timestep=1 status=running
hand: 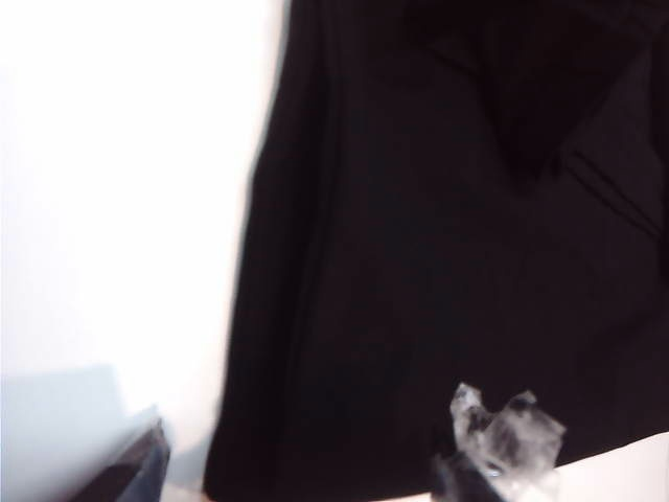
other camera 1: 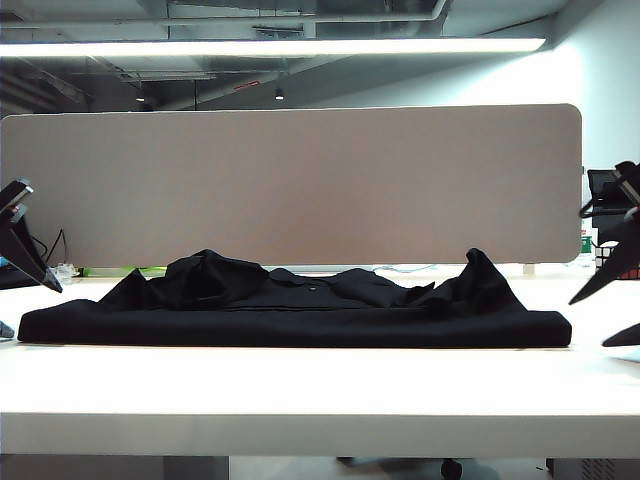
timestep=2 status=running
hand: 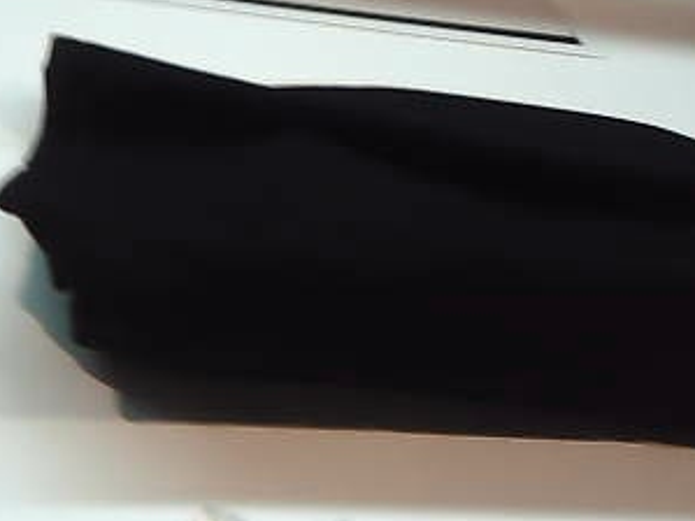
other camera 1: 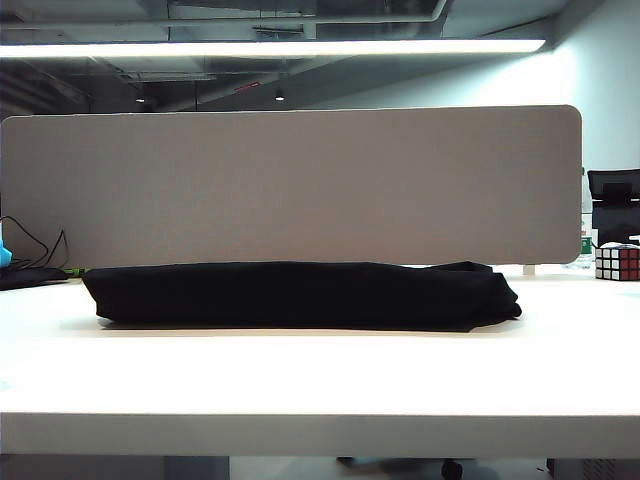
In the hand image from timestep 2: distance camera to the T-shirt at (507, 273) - 37 centimetres
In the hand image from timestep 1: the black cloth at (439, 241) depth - 17 centimetres
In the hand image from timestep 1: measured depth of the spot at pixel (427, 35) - 16 centimetres
